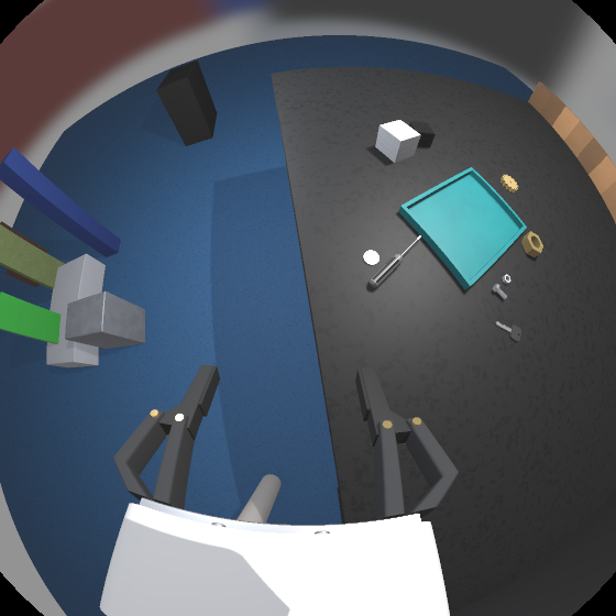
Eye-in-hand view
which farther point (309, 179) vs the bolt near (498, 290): point (309, 179)
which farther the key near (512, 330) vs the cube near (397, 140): cube
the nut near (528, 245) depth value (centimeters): 31.3
